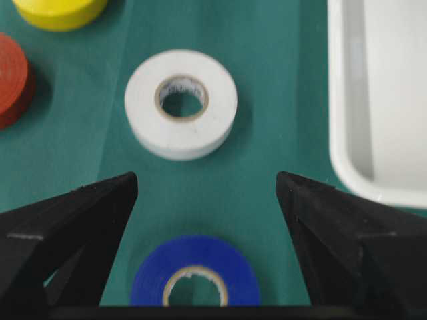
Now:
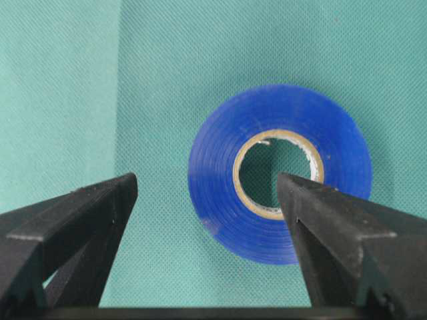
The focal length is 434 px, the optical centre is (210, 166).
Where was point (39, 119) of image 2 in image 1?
hidden
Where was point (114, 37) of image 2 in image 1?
hidden
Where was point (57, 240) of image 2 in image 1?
on the gripper
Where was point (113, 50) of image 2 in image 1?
hidden
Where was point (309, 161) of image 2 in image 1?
[219, 293]
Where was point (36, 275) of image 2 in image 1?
on the gripper
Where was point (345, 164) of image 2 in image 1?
[243, 294]
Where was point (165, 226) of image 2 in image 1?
out of view
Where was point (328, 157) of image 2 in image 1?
[231, 288]
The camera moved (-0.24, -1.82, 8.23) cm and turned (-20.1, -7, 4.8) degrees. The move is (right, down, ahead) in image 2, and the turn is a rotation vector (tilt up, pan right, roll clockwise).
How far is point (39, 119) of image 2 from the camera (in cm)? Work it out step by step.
In image 1: hidden, so can't triangulate
Depth ≈ 20.3 cm
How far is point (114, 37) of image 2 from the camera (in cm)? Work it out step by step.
In image 1: hidden, so can't triangulate
Depth ≈ 20.1 cm
